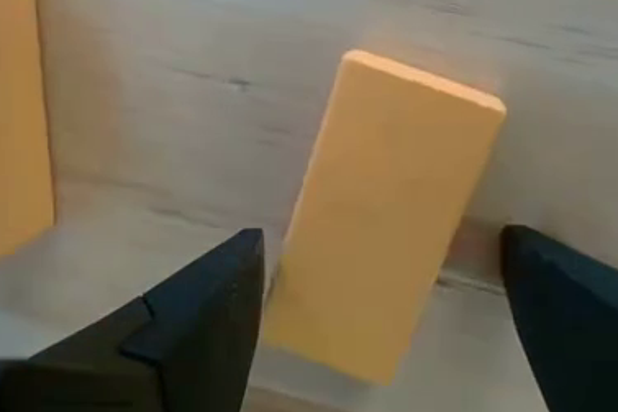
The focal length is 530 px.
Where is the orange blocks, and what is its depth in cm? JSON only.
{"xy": [382, 215], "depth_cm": 9.7}
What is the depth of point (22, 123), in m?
0.110
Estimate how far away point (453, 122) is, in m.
0.091
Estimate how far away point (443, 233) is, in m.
0.096
